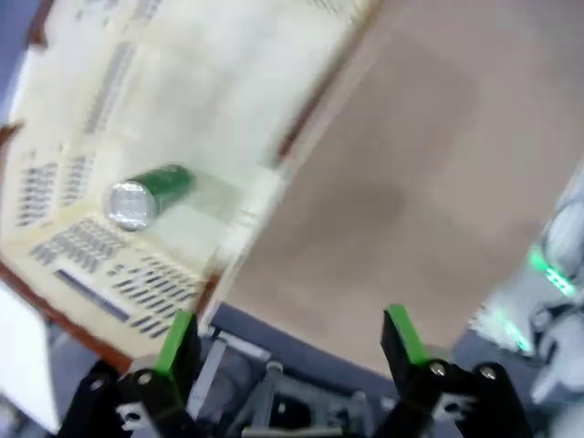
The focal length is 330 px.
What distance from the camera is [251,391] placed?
5.379ft

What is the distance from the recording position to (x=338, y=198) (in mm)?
399

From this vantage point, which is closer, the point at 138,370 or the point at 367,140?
the point at 138,370

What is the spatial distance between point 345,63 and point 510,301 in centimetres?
59.9

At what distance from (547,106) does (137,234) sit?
600mm

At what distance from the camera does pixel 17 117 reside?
21.2cm

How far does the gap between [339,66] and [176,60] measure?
0.930 ft

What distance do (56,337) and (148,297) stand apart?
613 millimetres

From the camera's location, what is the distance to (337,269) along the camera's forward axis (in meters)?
0.430

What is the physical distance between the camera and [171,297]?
0.376m

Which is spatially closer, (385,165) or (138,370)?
(138,370)

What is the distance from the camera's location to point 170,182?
337 millimetres

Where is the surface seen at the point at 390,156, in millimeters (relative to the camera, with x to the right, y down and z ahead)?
(119, -81, 376)

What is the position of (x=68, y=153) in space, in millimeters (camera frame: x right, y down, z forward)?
(-263, -84, 326)

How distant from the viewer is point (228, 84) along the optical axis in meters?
0.367

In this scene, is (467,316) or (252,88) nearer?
(252,88)

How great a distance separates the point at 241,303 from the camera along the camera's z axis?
460 millimetres

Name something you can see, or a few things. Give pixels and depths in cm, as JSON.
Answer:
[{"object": "basket", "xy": [87, 241], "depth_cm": 37.0}, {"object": "brown table", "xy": [401, 164], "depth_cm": 37.8}, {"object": "green can", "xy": [151, 192], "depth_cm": 29.1}]
